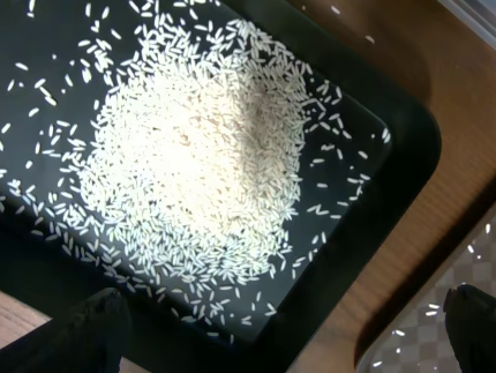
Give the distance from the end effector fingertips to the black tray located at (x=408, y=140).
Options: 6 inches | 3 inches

6 inches

